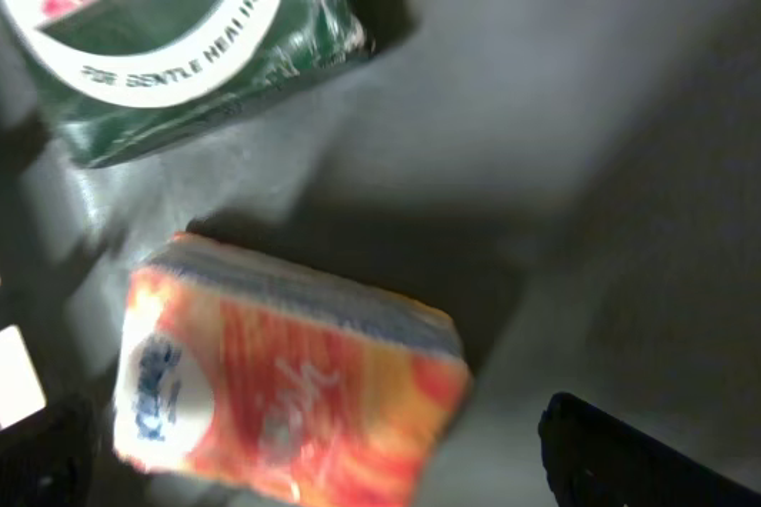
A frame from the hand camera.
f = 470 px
Input: What distance lies between the green packet at (150, 66) and the tips of the gripper? Tell me briefly.
Output: Looks like 7.6 centimetres.
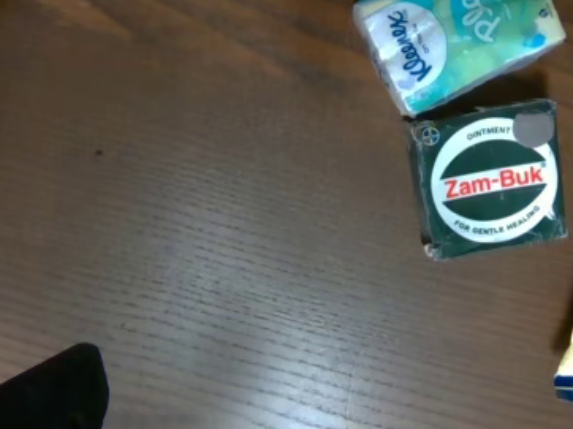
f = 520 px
Input: What distance lies between the green packet at (459, 21) and the tips of the gripper? Tell me briefly.
Output: Looks like 15.5 centimetres.
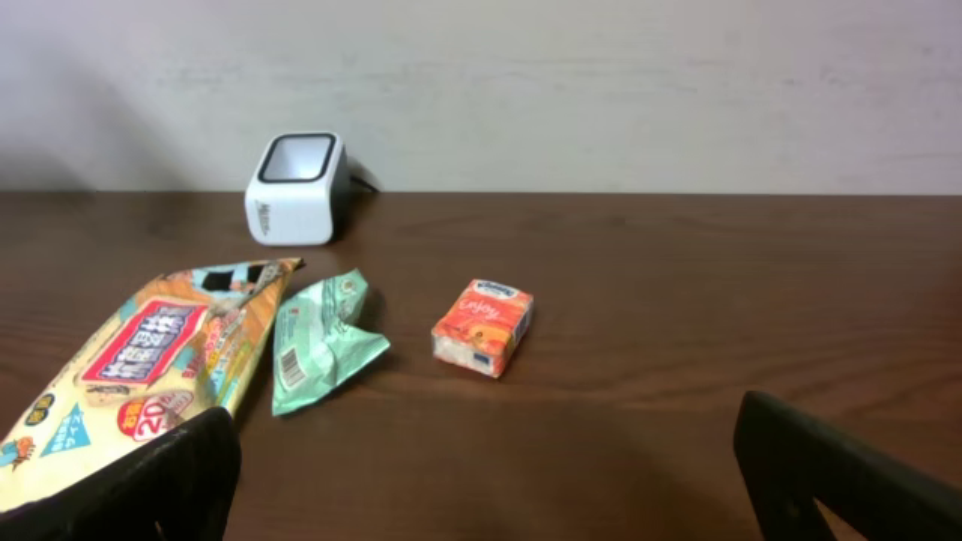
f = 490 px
Input: What distance lies between the barcode at (292, 374) and the tips of the gripper? Tell me briefly.
Output: Looks like 24.6 centimetres.
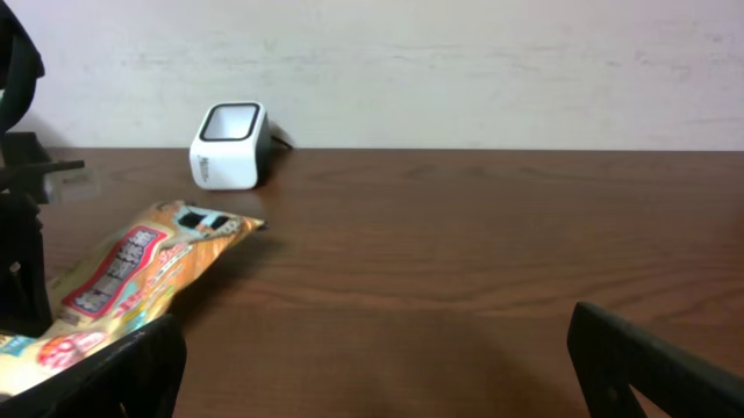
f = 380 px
Input: What distance lies between the packet and the tips of the gripper? Tell me briefly.
Output: Looks like 28.5 centimetres.
